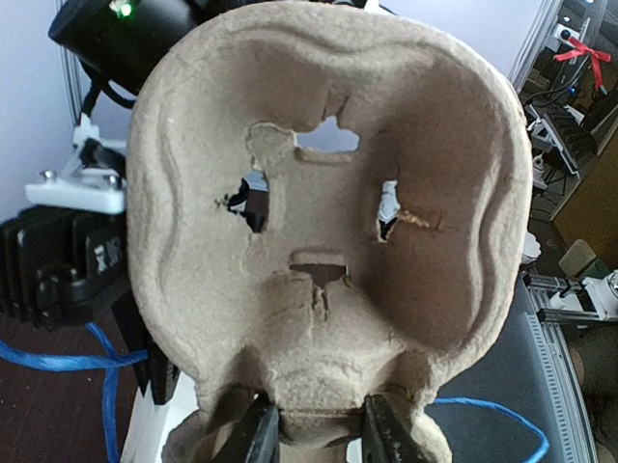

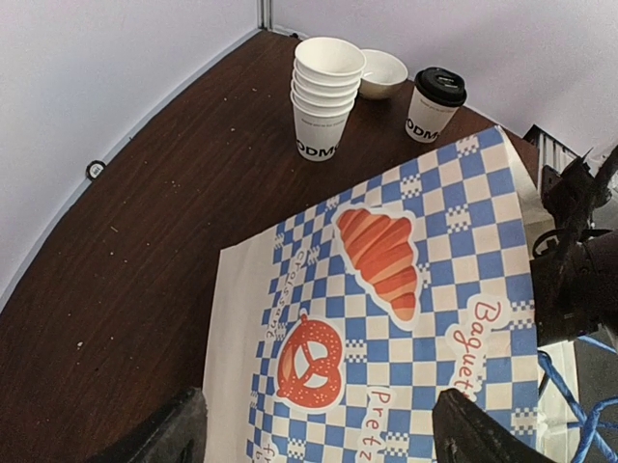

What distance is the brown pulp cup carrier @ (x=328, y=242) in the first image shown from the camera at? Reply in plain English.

In camera coordinates, the brown pulp cup carrier @ (x=328, y=242) in the first image shown has a depth of 10.9 centimetres.

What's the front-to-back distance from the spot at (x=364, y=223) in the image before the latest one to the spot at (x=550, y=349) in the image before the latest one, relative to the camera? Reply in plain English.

How much farther the spot at (x=550, y=349) in the image before the latest one is than the spot at (x=364, y=223) in the image before the latest one from the camera: 49.7 centimetres.

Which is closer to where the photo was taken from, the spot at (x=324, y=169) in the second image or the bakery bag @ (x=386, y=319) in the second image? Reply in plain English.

Comparing the spot at (x=324, y=169) in the second image and the bakery bag @ (x=386, y=319) in the second image, the smaller distance from the camera belongs to the bakery bag @ (x=386, y=319) in the second image.

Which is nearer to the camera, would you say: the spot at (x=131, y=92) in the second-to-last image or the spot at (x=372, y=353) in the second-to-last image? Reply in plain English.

Of the spot at (x=131, y=92) in the second-to-last image and the spot at (x=372, y=353) in the second-to-last image, nearest the camera position is the spot at (x=372, y=353) in the second-to-last image.

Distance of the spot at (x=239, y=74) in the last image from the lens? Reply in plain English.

The camera sees the spot at (x=239, y=74) in the last image at a depth of 58.6 centimetres.

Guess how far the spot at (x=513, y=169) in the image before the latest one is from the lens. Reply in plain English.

The range from the camera to the spot at (x=513, y=169) in the image before the latest one is 6.6 centimetres.

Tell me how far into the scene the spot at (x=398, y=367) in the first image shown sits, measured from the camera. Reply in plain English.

In camera coordinates, the spot at (x=398, y=367) in the first image shown has a depth of 9.0 centimetres.

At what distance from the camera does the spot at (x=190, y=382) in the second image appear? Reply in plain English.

The camera depth at the spot at (x=190, y=382) in the second image is 34.6 centimetres.

